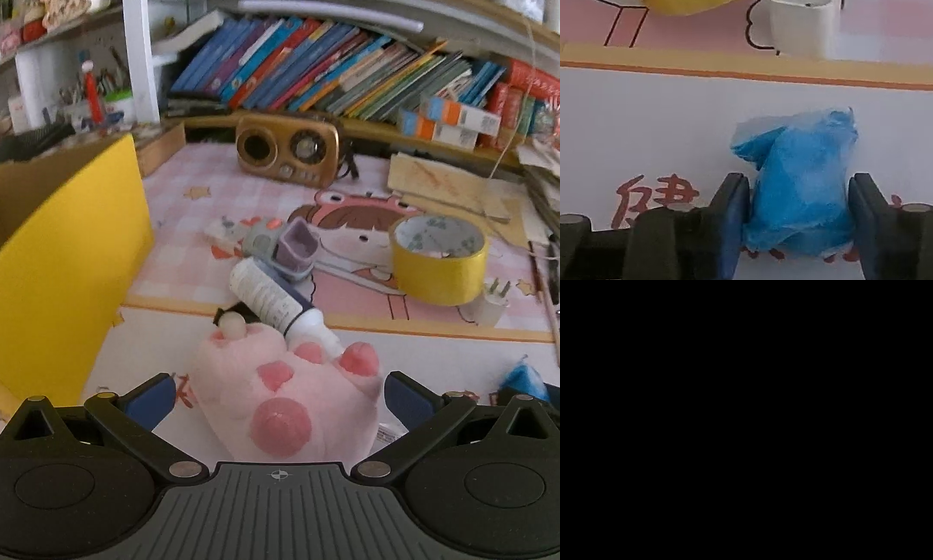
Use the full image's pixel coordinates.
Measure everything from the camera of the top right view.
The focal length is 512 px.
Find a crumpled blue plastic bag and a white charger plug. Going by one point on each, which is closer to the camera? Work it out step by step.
Crumpled blue plastic bag: pixel (802, 163), depth ≈ 13.5 cm
White charger plug: pixel (805, 14), depth ≈ 20.0 cm
Compare the depths: 13.5 < 20.0
Closer: crumpled blue plastic bag
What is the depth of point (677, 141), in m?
0.187
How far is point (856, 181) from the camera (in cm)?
12.5
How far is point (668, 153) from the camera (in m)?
0.183
